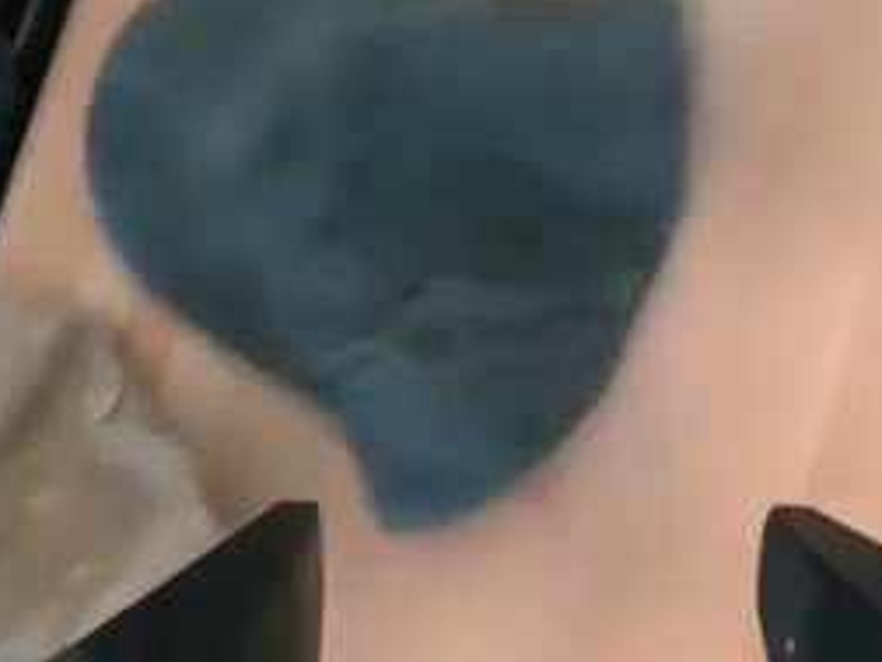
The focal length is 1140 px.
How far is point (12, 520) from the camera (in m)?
0.405
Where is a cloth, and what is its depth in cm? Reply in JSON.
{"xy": [386, 131], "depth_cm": 37.6}
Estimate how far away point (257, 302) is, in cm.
40.5
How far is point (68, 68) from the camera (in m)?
0.469
